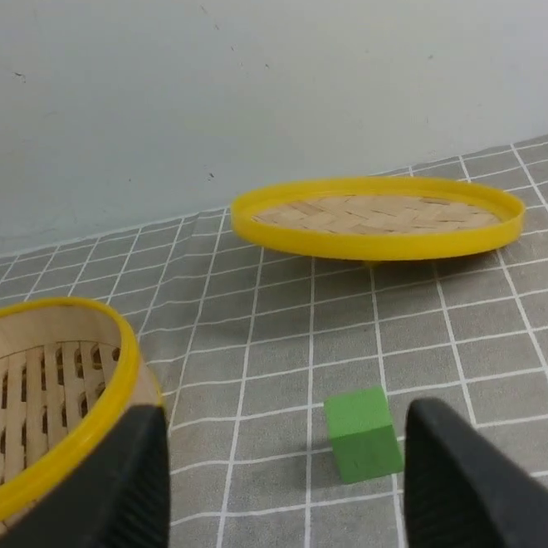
1. How far does the camera sit from the green cube? No need to be exact. Say it as you would aloud.
forty centimetres
2. Let me know whether the green cube exceeds 2 centimetres in width. (Y/N)
Y
